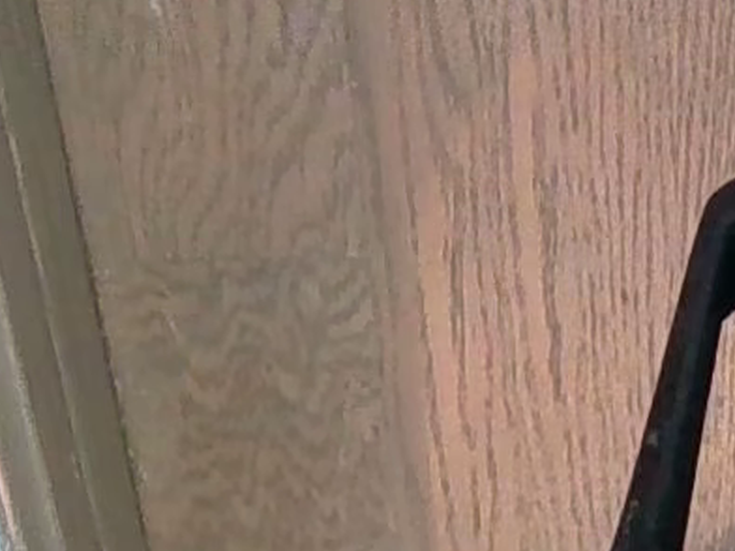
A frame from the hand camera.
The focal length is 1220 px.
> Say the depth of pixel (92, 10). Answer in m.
Close to 0.494m.
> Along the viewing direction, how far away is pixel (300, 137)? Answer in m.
I'd say 0.498m.
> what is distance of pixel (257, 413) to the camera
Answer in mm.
The depth is 556mm.
